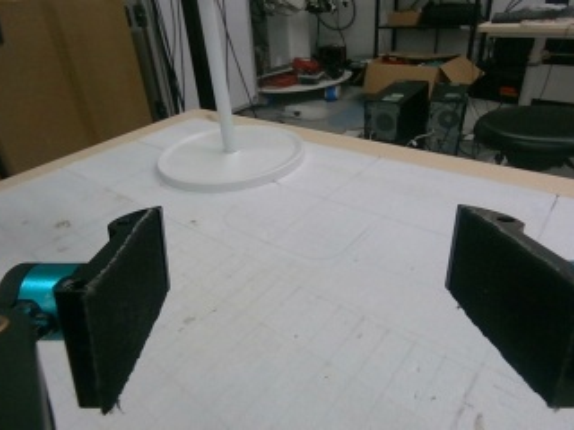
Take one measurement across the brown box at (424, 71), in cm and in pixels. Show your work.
Physical size ≈ 78.0 cm
Endpoints: (366, 74), (479, 70)
Apparent size = √((479 − 366)² + (74 − 70)²) = 113 px
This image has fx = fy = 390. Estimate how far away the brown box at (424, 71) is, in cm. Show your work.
Distance = focal length × physical size / apparent size = 390 × 78.0 / 113 = 269.2 cm
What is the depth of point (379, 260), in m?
0.339
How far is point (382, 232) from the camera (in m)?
0.376
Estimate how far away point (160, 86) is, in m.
2.328
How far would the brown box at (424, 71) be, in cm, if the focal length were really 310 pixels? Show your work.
Distance = focal length × physical size / apparent size = 310 × 78.0 / 113 = 214.0 cm
